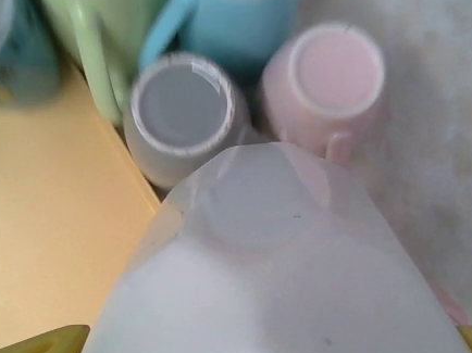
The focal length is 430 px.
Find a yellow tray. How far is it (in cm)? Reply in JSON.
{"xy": [36, 206], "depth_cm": 29.5}
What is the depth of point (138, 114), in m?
0.213
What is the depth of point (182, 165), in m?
0.222
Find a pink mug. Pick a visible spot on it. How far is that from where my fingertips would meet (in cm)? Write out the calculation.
Where the fingertips would meet: at (265, 351), depth ≈ 9.3 cm
Pink mug: at (321, 87), depth ≈ 22.5 cm
Forward = object depth - fingertip depth = 22.5 - 9.3 = 13.2 cm
Right of the fingertips ≈ 3.0 cm
Down from the fingertips ≈ -8.9 cm
Distance = √(forward² + right² + down²) = √(13.2² + 3.0² + (-8.9)²) = 16.2 cm
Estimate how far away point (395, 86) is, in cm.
33.9
